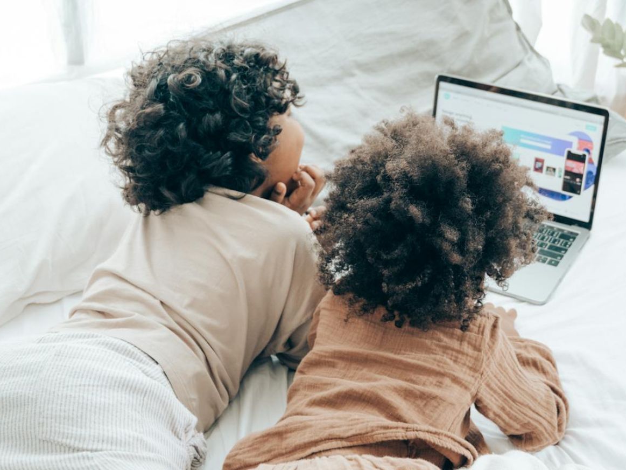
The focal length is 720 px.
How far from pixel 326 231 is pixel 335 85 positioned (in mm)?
835

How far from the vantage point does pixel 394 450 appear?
847mm

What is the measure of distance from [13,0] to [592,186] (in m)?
1.31

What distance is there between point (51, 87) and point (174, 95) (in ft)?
1.82

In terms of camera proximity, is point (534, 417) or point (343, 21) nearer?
point (534, 417)

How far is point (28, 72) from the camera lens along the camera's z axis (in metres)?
1.67

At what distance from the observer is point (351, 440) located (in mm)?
821

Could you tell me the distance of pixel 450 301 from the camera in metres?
0.87

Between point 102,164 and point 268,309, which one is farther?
point 102,164

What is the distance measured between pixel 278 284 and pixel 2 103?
0.73 m

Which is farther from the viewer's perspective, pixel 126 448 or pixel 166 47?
pixel 166 47

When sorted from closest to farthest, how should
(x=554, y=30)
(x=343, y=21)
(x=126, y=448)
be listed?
(x=126, y=448)
(x=343, y=21)
(x=554, y=30)

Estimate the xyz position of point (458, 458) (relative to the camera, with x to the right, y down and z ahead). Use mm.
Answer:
(173, 266, 855)

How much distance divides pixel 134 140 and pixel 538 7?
4.44 feet

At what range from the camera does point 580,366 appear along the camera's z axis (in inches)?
44.6

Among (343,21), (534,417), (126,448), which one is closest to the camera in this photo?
(126,448)

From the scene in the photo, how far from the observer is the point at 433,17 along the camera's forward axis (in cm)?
179

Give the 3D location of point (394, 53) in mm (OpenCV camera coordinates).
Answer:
(200, -443, 1760)

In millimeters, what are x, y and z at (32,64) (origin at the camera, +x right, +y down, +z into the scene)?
(-653, -395, 1675)

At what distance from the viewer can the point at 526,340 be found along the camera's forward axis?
1.14 meters

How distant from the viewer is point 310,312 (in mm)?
1063

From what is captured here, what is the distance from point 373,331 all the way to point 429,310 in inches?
3.5

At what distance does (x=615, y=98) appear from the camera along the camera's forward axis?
7.09 feet
